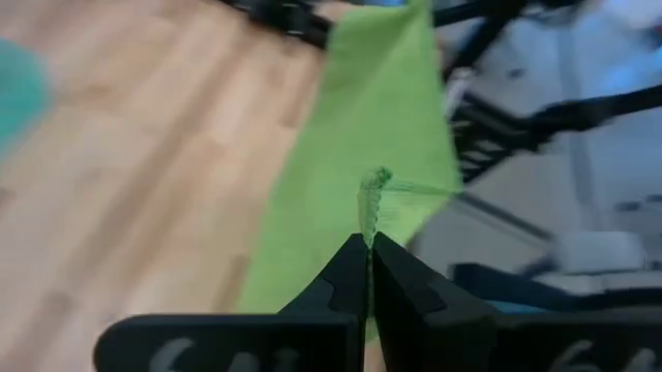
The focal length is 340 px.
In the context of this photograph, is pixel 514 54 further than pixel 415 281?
Yes

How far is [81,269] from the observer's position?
1.256 feet

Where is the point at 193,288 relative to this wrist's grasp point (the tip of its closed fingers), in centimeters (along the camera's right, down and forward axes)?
(-18.3, 10.4, 30.3)

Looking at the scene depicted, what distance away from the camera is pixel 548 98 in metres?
2.345

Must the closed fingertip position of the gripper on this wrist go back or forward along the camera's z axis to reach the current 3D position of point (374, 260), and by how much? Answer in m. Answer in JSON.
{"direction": "back", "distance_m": 0.022}

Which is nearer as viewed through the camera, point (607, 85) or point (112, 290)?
point (112, 290)

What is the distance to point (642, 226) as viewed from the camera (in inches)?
86.92

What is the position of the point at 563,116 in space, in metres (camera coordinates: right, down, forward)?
(0.469, -0.149, 0.678)

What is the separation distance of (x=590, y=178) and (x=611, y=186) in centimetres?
19.0

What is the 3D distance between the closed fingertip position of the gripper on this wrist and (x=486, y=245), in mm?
1827

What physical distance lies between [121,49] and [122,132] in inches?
6.45

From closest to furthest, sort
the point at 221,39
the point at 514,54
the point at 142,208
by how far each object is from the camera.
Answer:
the point at 142,208, the point at 221,39, the point at 514,54

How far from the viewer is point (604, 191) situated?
2267 millimetres

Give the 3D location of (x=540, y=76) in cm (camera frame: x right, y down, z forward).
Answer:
(151.5, -82.5, 243.3)

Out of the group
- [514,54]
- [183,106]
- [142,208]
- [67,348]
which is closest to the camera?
[67,348]

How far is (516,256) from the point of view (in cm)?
176.8

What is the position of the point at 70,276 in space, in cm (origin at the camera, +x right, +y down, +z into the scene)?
(-29.9, 9.9, 37.6)

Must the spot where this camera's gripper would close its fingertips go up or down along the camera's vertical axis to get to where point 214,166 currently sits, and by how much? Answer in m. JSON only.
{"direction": "up", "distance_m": 0.052}

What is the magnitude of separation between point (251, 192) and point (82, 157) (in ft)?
0.737

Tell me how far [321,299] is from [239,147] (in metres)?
0.490

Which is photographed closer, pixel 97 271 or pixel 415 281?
pixel 415 281

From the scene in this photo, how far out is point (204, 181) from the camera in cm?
48.0

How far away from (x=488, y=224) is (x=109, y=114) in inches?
70.53

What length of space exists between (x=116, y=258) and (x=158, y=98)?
0.253 meters

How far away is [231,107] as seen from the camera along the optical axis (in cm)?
55.2

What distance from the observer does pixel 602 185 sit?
7.546 ft

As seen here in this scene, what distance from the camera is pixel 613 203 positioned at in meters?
2.246
